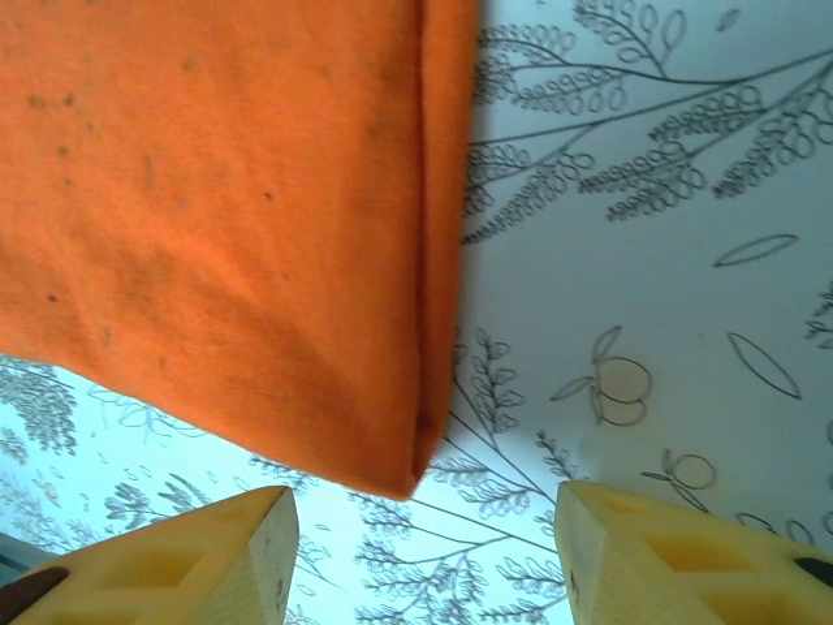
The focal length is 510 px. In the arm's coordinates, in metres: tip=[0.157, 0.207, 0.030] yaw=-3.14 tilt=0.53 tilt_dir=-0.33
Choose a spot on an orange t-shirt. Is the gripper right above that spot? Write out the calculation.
Orange t-shirt: at (391, 443)
Spot straight below the gripper: (469, 454)
Offset right in the image ≈ -0.015 m
Offset up in the image ≈ 0.004 m
Image right, in the arm's axes = (cos(yaw), sin(yaw)) = (cos(-3.14), sin(-3.14)) = (-1.000, -0.002)
Image up, in the arm's axes = (-sin(yaw), cos(yaw)) = (0.002, -1.000)
Move = offset right * image right + offset up * image up = -0.015 * (-1.000, -0.002) + 0.004 * (0.002, -1.000) = (0.015, -0.004) m
Target = tip + move = (0.157, 0.207) + (0.015, -0.004) = (0.172, 0.203) m
Length of the move = sqrt(0.015^2 + (-0.004)^2) = 0.016 m
Lined up (within 0.02 m)? 0.016 < 0.02, so yes
